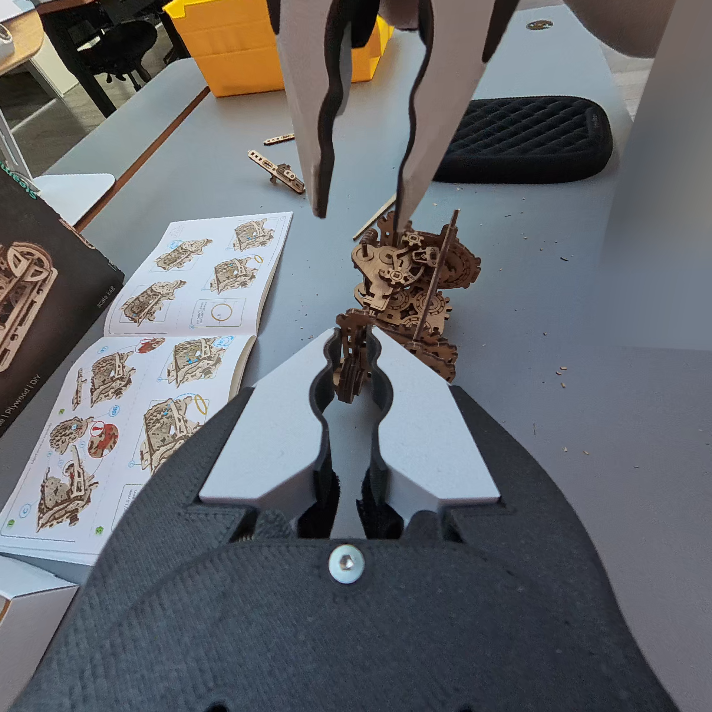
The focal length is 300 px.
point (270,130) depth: 16.0 in
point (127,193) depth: 14.9 in
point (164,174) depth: 15.3 in
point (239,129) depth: 16.6 in
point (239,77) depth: 18.1 in
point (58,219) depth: 9.1 in
